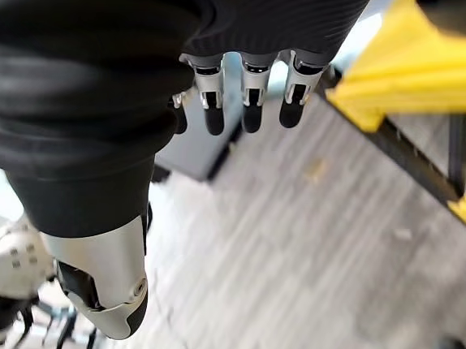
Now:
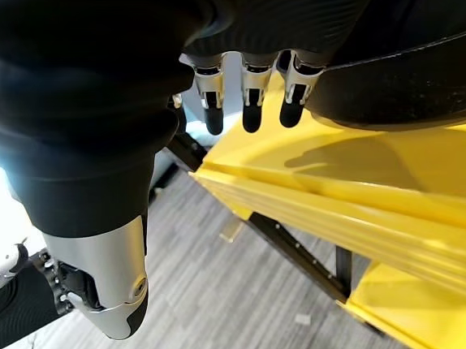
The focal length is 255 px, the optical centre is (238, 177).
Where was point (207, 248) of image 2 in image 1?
[292, 187]
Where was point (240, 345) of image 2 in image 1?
[340, 261]
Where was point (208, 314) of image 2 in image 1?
[304, 240]
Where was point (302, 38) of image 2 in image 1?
on the gripper
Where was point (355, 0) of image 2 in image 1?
on the gripper
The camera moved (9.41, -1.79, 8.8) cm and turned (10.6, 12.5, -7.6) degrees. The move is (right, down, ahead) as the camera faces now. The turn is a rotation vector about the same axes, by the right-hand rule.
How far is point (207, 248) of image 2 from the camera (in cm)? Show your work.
In image 1: (292, 187)
Lens distortion: small
Without the rotation = (292, 187) rotated by (-10.6, -12.5, 7.6) degrees = (231, 238)
Shift in x = 231 - 207 = 24 px
Pixels from centre = 231 - 238 = -7 px
Depth = (focal length * move right - pixels from centre * move ahead) / shift = (255 * 9.41 - (-7) * 8.8) / 24 = (2399.55 - (-61.6)) / 24 = 2461.15 / 24 = 102.5 cm
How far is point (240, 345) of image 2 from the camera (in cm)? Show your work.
In image 1: (340, 261)
Lens distortion: small
Without the rotation = (340, 261) rotated by (-10.6, -12.5, 7.6) degrees = (270, 320)
Shift in x = 270 - 240 = 30 px
Pixels from centre = 270 - 238 = 32 px
Depth = (focal length * move right - pixels from centre * move ahead) / shift = (255 * 9.41 - 32 * 8.8) / 30 = (2399.55 - 281.6) / 30 = 2117.95 / 30 = 70.6 cm
